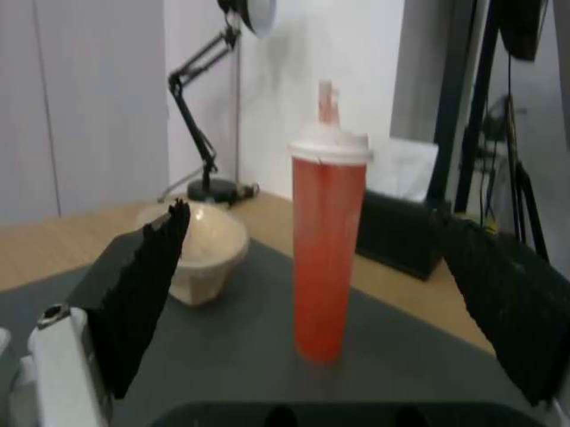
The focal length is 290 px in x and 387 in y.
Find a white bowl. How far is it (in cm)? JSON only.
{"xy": [217, 242], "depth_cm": 47.1}
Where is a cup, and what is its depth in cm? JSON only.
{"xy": [331, 158], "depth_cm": 26.3}
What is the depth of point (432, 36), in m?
0.736
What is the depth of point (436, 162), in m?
0.721
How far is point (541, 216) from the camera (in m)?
2.084
